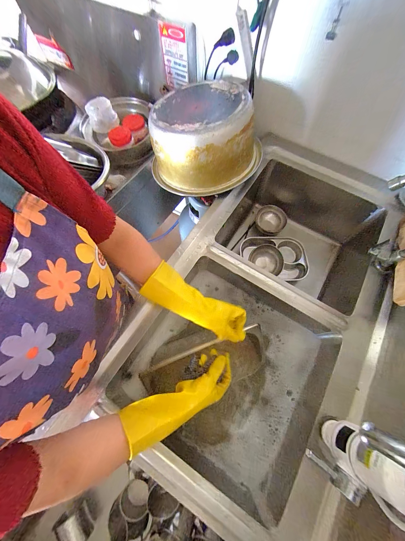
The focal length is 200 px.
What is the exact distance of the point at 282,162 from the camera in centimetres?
71.1

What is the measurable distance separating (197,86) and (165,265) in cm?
58.8

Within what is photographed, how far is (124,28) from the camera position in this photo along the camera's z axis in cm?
81.0

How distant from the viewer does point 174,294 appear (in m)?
0.416

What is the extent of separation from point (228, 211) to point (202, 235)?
116 millimetres

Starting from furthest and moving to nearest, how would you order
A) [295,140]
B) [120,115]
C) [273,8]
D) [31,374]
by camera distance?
[120,115]
[295,140]
[273,8]
[31,374]

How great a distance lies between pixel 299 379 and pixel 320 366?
0.226 feet

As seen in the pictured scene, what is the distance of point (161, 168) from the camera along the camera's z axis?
2.195 ft

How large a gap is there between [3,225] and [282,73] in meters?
0.922

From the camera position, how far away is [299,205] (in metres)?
0.844

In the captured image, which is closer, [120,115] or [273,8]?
[273,8]

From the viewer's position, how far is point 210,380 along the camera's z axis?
44.0 centimetres

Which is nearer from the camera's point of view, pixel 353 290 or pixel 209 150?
pixel 209 150

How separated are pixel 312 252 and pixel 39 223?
98.3 centimetres

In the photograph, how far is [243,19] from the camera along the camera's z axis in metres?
0.521

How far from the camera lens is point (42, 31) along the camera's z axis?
86.5 cm

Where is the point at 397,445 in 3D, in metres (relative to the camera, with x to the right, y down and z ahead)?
(0.161, 0.144, 0.168)

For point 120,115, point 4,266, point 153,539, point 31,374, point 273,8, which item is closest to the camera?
point 4,266

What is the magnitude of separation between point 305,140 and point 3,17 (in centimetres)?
135.7

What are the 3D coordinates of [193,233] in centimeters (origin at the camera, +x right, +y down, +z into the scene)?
(-2.8, -11.0, 61.6)

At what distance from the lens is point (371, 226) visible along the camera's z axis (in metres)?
0.724

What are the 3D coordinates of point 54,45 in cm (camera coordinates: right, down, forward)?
(-65.3, -98.7, 89.6)

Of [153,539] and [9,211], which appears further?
[153,539]
